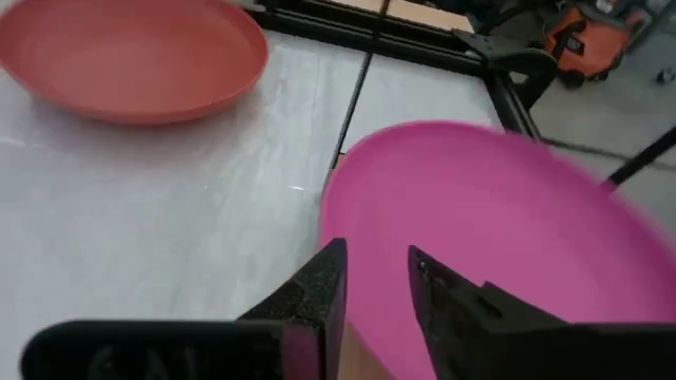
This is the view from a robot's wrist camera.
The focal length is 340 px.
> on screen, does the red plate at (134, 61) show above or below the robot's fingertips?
above
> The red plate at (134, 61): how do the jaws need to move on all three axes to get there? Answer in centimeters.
left: 19.7 centimeters, up: 5.9 centimeters, forward: 23.4 centimeters
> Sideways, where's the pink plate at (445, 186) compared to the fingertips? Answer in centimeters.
right: 7.2 centimeters
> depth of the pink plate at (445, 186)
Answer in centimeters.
approx. 26.7 centimeters
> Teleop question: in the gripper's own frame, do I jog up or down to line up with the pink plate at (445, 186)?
down
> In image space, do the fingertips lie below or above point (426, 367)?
above
